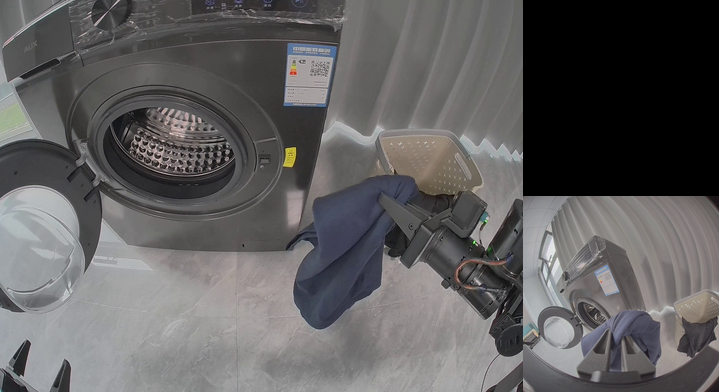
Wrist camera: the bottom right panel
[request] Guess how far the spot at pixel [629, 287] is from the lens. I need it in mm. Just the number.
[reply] 328
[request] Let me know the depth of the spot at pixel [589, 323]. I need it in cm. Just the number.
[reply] 51.6
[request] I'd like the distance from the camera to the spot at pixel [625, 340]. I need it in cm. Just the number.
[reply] 6.7
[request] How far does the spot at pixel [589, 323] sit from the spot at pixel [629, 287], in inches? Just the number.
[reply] 18.6
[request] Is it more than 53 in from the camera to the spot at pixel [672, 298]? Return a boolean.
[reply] False
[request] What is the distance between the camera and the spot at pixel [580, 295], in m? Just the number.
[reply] 0.363
